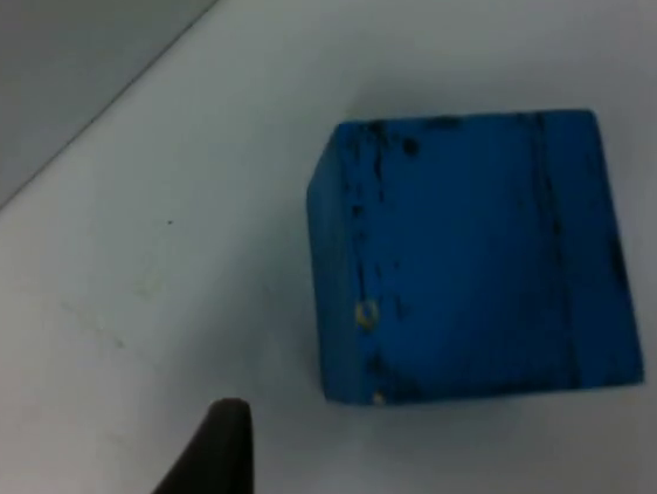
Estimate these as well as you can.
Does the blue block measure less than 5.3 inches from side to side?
yes
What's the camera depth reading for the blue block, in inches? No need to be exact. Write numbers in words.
five inches
